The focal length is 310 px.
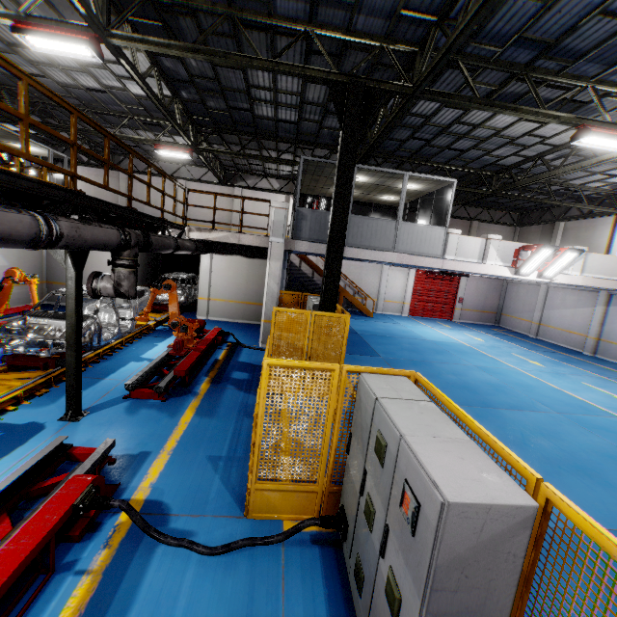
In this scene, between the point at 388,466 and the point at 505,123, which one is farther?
the point at 505,123

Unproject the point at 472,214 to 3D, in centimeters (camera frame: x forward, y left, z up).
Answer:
(2403, -1280, 732)

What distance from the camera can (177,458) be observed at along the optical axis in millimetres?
5160

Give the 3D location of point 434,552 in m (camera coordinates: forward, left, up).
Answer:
(1.92, -0.78, -1.52)

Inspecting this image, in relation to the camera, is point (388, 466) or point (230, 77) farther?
point (230, 77)

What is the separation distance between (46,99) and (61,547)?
18.2 meters

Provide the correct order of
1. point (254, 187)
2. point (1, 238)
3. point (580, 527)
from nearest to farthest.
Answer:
point (580, 527), point (1, 238), point (254, 187)

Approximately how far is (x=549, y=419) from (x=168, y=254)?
68.3ft

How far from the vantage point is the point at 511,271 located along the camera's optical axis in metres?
12.6

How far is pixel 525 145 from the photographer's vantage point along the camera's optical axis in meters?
12.6

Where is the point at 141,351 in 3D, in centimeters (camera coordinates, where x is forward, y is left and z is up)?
(991, 537, -138)

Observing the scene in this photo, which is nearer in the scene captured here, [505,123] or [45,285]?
[505,123]

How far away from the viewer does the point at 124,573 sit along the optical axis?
3.30 metres

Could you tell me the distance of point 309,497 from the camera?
4.20m

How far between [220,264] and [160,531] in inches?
497

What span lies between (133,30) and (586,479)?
48.9 feet

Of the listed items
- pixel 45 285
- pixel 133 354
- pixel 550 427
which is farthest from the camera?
pixel 45 285

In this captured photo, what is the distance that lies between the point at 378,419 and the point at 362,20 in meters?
8.94

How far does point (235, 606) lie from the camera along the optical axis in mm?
3109

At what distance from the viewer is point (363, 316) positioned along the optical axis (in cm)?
2206

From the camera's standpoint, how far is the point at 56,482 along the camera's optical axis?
417cm

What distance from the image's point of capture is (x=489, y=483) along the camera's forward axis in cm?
205

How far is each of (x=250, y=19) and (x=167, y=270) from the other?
1584 cm
